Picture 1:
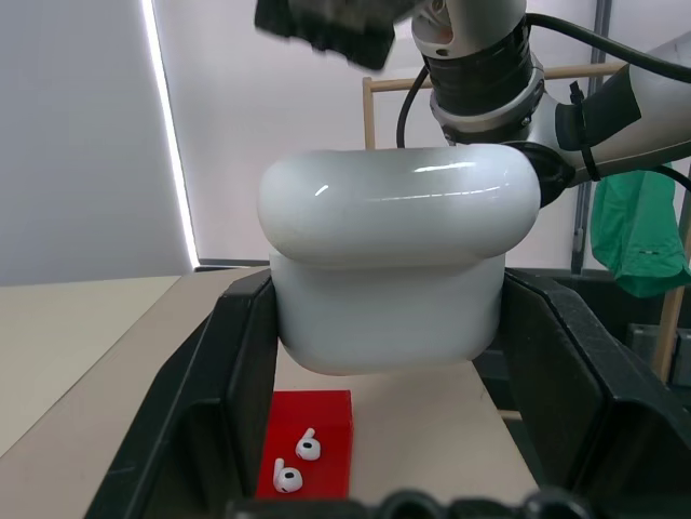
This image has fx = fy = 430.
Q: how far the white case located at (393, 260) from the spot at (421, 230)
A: Straight-line distance, the white case located at (393, 260) to the spot at (421, 230): 8 millimeters.
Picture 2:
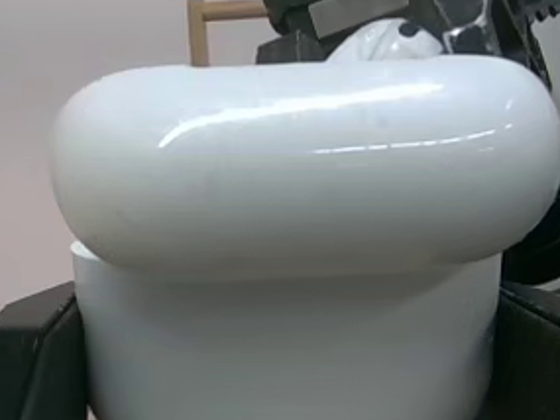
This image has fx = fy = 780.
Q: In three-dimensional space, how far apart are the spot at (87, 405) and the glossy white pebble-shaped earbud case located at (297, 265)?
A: The straight-line distance between the spot at (87, 405) and the glossy white pebble-shaped earbud case located at (297, 265) is 36 millimeters.
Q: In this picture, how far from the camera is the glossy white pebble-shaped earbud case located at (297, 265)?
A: In camera coordinates, the glossy white pebble-shaped earbud case located at (297, 265) has a depth of 79 millimeters.
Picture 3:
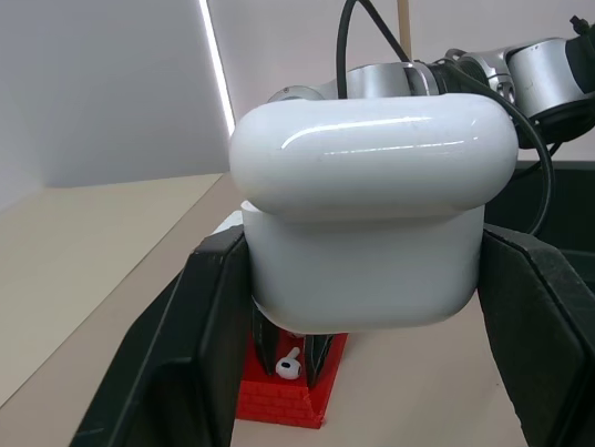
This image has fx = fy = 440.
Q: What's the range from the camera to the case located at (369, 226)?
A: In camera coordinates, the case located at (369, 226) has a depth of 85 millimeters.
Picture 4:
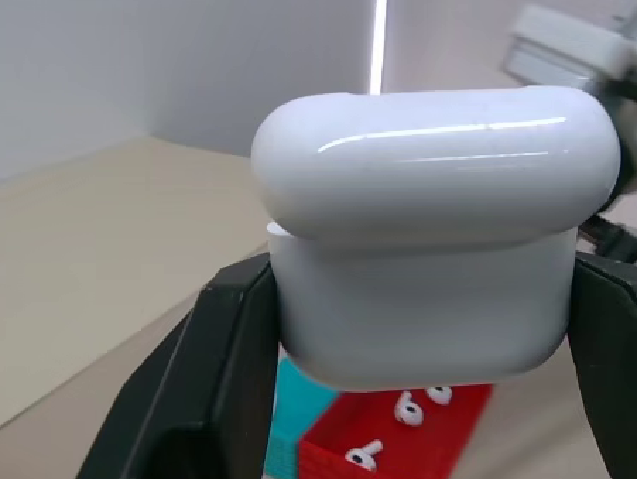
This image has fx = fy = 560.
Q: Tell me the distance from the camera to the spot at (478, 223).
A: From the viewpoint of this photo, the spot at (478, 223) is 76 millimeters away.
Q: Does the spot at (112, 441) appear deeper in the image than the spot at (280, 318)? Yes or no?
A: No
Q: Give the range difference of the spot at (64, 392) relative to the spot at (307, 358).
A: The offset in depth of the spot at (64, 392) relative to the spot at (307, 358) is 280 millimeters.
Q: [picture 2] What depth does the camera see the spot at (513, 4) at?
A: The spot at (513, 4) has a depth from the camera of 168 millimeters.
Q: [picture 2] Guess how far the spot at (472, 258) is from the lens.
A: The camera is separated from the spot at (472, 258) by 83 millimeters.
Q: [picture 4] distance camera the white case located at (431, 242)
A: Along the camera's viewing axis, the white case located at (431, 242) is 80 millimeters out.
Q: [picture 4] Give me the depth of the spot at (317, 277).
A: The distance from the camera to the spot at (317, 277) is 86 millimeters.
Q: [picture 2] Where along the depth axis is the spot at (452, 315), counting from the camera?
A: The camera is separated from the spot at (452, 315) by 88 millimeters.
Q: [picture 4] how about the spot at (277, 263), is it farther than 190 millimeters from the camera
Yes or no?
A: No
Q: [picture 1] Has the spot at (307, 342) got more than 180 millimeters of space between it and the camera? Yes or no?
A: No
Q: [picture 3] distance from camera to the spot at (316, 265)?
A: Seen from the camera, the spot at (316, 265) lies at a depth of 89 millimeters.
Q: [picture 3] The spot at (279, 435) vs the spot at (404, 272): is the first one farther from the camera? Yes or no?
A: Yes
